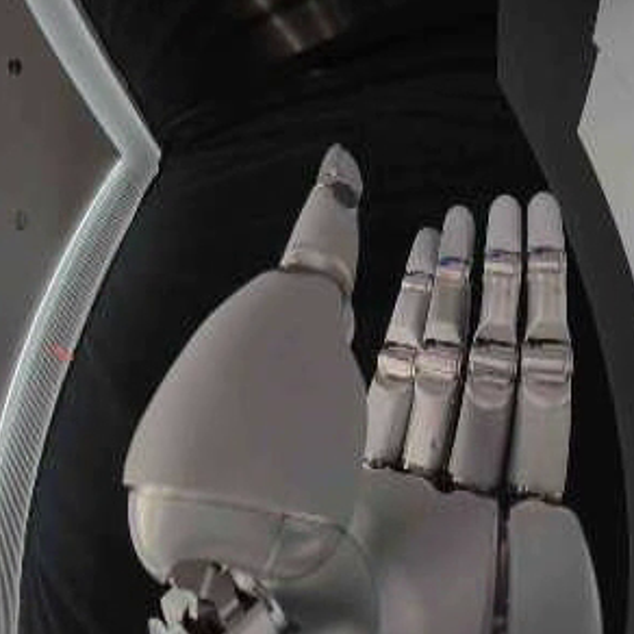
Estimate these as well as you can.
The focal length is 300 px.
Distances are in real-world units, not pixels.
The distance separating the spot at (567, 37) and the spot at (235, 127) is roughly one hundred forty-four centimetres.
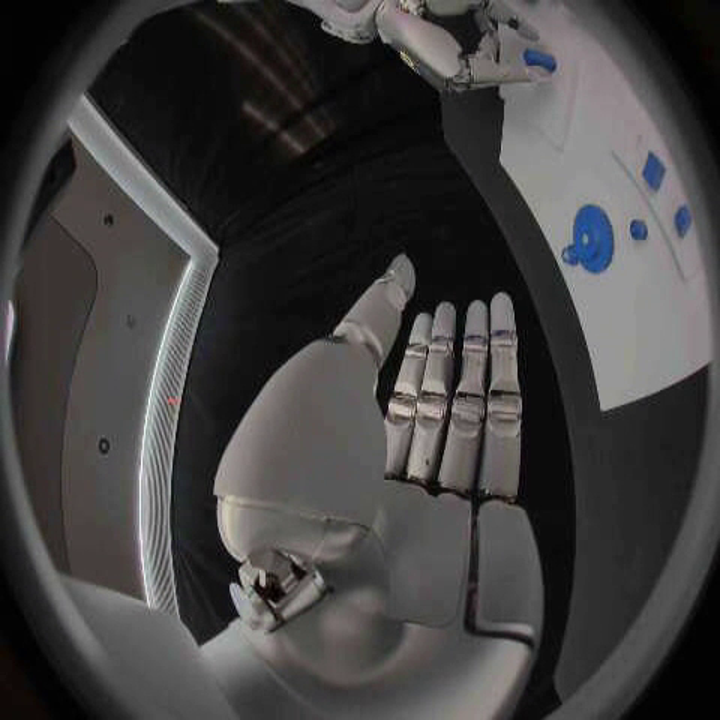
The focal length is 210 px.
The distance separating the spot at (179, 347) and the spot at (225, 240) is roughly eighty centimetres.
